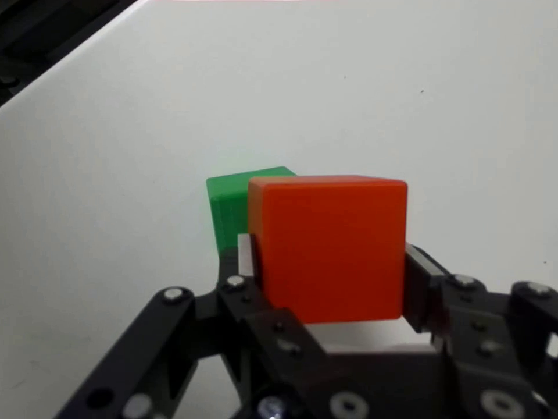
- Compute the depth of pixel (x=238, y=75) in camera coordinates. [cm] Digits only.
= 22.3
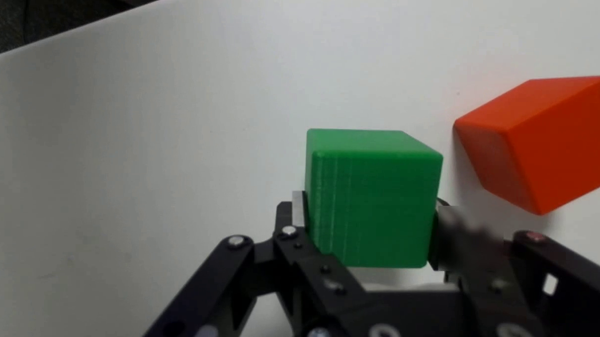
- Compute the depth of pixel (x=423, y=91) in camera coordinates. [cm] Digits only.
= 19.8
